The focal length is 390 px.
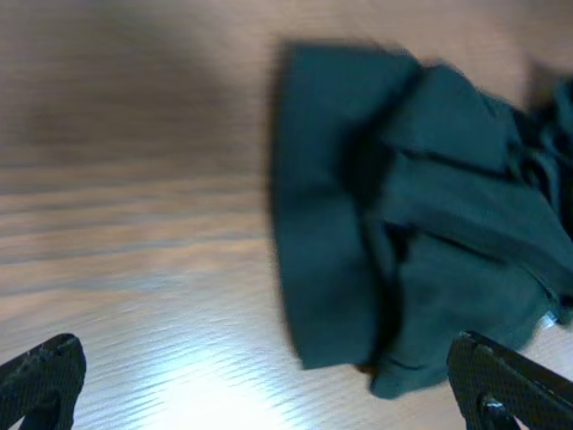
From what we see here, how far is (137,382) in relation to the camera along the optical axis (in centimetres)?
19.3

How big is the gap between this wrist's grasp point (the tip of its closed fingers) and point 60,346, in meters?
0.046

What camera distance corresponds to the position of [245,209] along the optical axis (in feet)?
0.723

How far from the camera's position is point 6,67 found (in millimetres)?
182

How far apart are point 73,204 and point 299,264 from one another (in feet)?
0.409

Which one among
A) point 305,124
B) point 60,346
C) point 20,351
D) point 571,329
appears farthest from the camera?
point 571,329

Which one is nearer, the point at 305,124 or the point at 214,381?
the point at 214,381

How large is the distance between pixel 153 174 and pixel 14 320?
0.096m

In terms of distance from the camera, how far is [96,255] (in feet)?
0.626

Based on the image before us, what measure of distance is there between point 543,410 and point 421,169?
0.157 m

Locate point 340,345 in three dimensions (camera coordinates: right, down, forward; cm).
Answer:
(3.1, 7.5, 22.3)

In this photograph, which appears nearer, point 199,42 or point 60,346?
point 60,346

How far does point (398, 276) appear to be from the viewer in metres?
0.210

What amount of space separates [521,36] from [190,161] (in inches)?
10.96

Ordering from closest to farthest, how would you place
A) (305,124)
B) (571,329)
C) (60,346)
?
(60,346) → (305,124) → (571,329)

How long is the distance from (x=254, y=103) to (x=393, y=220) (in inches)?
4.06

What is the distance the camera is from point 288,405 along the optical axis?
8.68 inches

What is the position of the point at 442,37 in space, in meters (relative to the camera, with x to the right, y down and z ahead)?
(0.111, -0.127, 0.282)

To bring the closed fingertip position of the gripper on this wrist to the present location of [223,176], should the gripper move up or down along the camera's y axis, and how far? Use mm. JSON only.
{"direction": "up", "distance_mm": 56}

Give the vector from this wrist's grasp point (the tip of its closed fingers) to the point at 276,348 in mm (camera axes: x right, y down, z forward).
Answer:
(0, 42, 126)

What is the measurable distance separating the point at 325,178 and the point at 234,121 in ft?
0.208

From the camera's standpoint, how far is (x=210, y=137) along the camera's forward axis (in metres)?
0.216

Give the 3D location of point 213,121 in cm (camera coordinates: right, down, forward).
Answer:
(-4.2, -5.3, 21.7)

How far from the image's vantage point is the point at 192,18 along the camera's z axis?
21.8 centimetres

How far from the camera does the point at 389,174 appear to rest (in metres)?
0.204

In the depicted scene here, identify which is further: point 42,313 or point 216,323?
point 216,323

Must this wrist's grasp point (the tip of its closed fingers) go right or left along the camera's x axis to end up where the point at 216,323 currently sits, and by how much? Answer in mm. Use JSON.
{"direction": "left", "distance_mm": 33}
